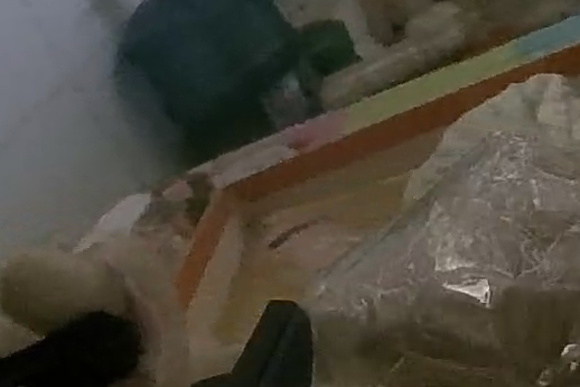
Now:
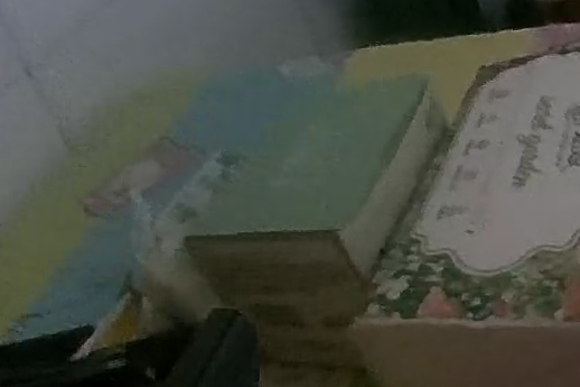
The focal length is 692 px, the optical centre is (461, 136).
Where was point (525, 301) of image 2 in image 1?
hidden
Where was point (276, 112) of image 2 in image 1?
hidden
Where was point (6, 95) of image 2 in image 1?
out of view
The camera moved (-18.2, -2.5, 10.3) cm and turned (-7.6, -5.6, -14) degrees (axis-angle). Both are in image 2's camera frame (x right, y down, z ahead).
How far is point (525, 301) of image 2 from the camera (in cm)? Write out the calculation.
In image 1: hidden, so can't triangulate
Estimated depth ~ 16.3 cm
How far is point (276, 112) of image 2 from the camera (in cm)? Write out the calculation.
In image 1: hidden, so can't triangulate
Estimated depth ~ 42.6 cm
